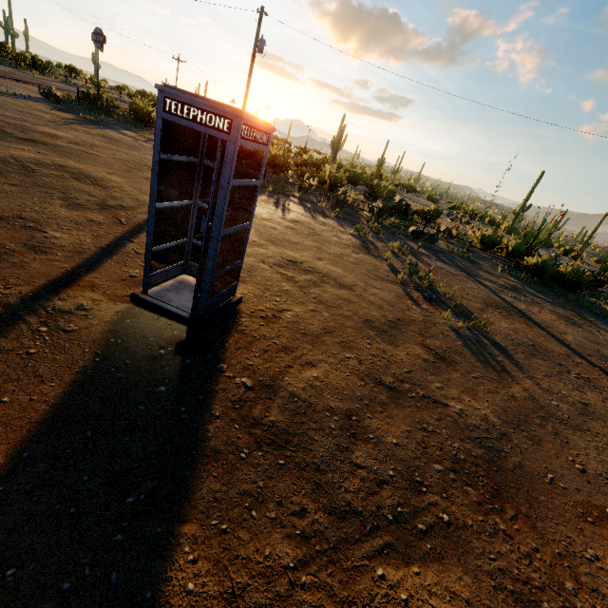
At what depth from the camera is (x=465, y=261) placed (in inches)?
636

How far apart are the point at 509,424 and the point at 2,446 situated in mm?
5892

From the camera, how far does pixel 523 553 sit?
2.81m

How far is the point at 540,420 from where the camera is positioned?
4.93 metres

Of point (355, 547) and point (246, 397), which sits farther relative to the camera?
point (246, 397)

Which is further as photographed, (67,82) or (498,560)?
(67,82)

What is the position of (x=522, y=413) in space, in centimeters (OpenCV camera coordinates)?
(354, 178, 494)

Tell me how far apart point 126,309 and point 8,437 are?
203 cm

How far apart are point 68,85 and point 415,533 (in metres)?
48.7

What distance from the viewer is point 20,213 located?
556 cm

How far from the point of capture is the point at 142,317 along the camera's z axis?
4.08m

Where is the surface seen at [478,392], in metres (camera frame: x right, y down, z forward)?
(2.92, 1.49, 5.09)

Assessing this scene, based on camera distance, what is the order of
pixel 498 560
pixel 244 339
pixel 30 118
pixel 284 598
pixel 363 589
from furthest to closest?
pixel 30 118, pixel 244 339, pixel 498 560, pixel 363 589, pixel 284 598

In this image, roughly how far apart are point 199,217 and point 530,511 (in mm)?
5617

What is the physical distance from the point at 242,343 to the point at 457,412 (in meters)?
3.23

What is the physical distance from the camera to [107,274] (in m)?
4.77

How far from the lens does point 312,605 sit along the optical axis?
2.03m

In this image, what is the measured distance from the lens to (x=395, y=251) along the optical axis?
42.5ft

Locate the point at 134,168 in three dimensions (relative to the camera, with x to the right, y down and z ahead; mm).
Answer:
(-6153, -4912, 11031)

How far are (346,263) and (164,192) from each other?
6.13m

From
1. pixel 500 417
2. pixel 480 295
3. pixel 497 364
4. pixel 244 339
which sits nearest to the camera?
pixel 244 339

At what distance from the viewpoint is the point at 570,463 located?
421cm
